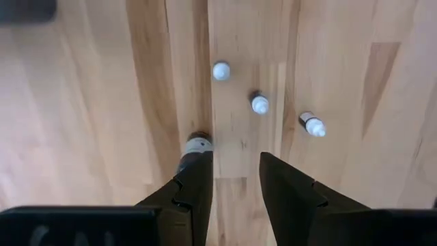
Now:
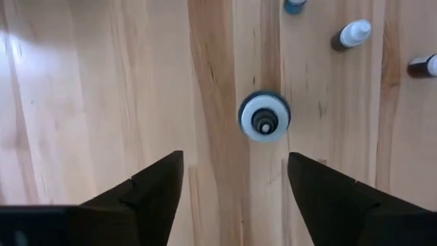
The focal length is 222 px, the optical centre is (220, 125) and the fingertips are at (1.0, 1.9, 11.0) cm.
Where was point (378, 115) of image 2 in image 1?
[280, 148]
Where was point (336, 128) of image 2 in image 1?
[253, 156]
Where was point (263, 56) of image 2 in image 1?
[198, 106]
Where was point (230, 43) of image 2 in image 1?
[172, 95]
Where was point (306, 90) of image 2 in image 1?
[232, 130]
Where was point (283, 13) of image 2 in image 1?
[213, 78]
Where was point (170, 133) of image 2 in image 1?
[128, 161]
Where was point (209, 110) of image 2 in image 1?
[159, 144]
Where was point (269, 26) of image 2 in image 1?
[202, 85]
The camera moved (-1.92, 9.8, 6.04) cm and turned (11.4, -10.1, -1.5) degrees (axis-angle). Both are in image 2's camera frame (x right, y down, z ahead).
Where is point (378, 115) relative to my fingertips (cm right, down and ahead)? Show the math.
Match in image 1: (280, 148)
Lens distortion: small
With the camera's turn undone = (280, 148) rotated by (-11.4, 10.1, 1.5) degrees = (327, 200)
Parallax in y = 200 - 115 = 85 px
Pixels from centre = 200 - 125 = 75 px
Depth = (focal length * move down - pixels from centre * move ahead) / parallax = (222 * 9.8 - 75 * 6.04) / 85 = (2175.6 - 453) / 85 = 1722.6 / 85 = 20.3 cm
Right of the camera ≈ 14.7 cm
Down from the camera ≈ -0.9 cm
From the fingertips = (right, down, depth) - fingertips = (14.7, -0.9, 20.3) - (1.0, 1.9, 11.0) = (13.7, -2.8, 9.3) cm
Between the fingers? no
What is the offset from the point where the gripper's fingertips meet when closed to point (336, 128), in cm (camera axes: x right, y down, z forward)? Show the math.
Match in image 1: (253, 156)
Lens distortion: small
With the camera's turn undone = (253, 156) rotated by (-11.4, 10.1, 1.5) degrees = (296, 207)
Parallax in y = 207 - 128 = 79 px
Pixels from centre = 207 - 125 = 82 px
Depth = (focal length * move down - pixels from centre * move ahead) / parallax = (222 * 9.8 - 82 * 6.04) / 79 = (2175.6 - 495.28) / 79 = 1680.32 / 79 = 21.3 cm
Right of the camera = (x - centre x) * depth / focal length = (336 - 220) * 21.3 / 222 = 11.1 cm
Down from the camera = (y - centre y) * depth / focal length = (128 - 125) * 21.3 / 222 = 0.3 cm
From the fingertips = (right, down, depth) - fingertips = (11.1, 0.3, 21.3) - (1.0, 1.9, 11.0) = (10.1, -1.6, 10.3) cm
Between the fingers? no
